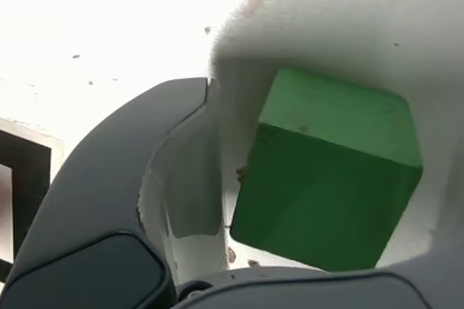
Q: How wide is the green cube, so I know how far to open the claw? Give it in centimeters.
A: 3.9
